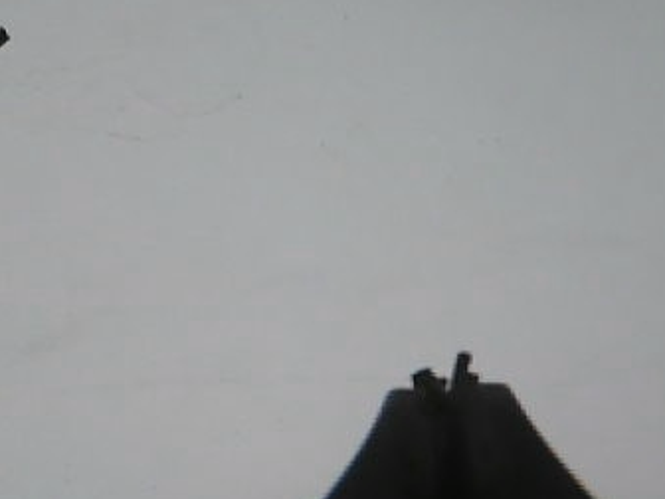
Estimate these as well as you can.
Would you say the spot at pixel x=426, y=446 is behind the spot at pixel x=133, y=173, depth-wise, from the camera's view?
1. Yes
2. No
2

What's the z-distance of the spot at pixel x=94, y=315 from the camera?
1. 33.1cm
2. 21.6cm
1

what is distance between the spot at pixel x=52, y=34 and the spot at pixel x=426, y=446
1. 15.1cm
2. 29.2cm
2

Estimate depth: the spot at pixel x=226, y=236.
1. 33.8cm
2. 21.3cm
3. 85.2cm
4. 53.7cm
1

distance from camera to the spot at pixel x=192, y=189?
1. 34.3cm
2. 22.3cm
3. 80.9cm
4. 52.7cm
1

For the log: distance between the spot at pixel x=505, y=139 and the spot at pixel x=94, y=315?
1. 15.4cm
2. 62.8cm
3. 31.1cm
1

